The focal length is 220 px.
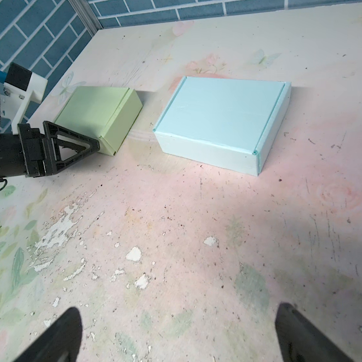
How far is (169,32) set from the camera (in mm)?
516

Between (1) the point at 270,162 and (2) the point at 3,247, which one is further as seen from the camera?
(2) the point at 3,247

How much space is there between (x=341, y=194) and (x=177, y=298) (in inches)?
8.00

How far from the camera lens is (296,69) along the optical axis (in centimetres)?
33.4

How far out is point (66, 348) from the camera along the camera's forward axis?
0.077m

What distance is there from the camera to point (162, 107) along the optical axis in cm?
40.1

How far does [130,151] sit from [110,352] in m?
0.267

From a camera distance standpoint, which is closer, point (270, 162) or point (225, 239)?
point (225, 239)

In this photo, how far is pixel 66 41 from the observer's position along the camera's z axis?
674 mm

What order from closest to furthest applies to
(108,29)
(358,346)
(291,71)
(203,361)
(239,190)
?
(358,346) < (203,361) < (239,190) < (291,71) < (108,29)

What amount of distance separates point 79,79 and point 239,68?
0.415 m

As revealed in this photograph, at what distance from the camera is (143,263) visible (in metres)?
0.272

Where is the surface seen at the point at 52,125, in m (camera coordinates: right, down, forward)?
(-0.174, -0.069, 0.296)

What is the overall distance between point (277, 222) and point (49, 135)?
300 millimetres

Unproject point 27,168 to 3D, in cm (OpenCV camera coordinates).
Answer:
(-20.0, -1.4, 28.2)

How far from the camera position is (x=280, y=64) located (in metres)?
0.350

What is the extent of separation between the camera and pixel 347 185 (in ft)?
0.778

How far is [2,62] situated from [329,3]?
0.722 m

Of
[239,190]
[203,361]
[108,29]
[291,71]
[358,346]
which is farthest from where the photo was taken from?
[108,29]

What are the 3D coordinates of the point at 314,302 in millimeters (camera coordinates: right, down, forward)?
(121, 104, 199)

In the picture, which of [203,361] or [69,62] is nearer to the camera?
[203,361]

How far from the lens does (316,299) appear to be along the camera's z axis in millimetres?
200

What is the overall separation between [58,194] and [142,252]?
0.214 m
